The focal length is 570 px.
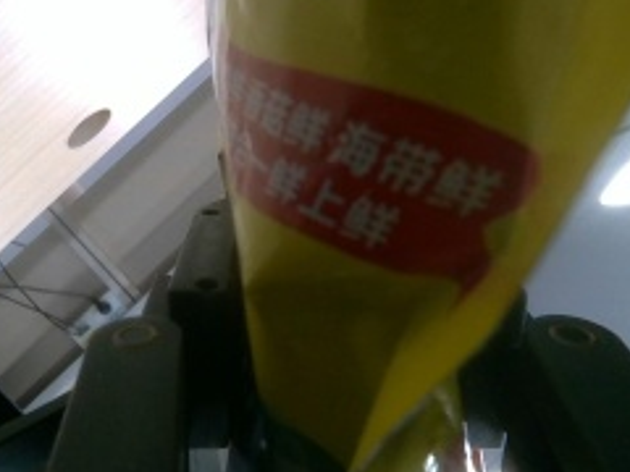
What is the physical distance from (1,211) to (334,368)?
1.785 feet

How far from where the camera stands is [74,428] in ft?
0.188

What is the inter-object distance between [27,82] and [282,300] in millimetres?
381

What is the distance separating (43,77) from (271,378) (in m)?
0.389

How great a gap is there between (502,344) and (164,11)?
43.1 centimetres

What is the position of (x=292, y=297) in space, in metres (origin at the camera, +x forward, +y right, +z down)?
(0.063, -0.003, 0.007)

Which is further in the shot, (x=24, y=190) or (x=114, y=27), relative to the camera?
(x=24, y=190)

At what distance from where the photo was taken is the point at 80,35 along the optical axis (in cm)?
37.3

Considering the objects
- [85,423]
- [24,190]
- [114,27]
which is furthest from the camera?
[24,190]

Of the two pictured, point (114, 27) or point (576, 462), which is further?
point (114, 27)

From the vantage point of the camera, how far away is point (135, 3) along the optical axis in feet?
1.289

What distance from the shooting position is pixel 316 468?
68mm

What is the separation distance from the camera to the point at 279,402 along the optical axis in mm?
68

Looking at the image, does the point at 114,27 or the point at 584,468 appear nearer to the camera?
the point at 584,468

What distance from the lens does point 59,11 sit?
0.331m

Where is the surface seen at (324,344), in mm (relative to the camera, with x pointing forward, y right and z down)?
(63, 1, 12)

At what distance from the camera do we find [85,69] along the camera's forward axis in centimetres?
41.9

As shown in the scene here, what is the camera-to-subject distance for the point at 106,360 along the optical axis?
0.220ft

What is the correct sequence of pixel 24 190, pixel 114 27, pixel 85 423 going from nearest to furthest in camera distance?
pixel 85 423 < pixel 114 27 < pixel 24 190

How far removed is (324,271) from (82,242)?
5.747 feet

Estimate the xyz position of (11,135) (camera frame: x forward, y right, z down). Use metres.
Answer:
(0.417, -0.234, -0.078)

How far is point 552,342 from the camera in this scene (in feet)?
0.241

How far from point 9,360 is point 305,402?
6.384 feet
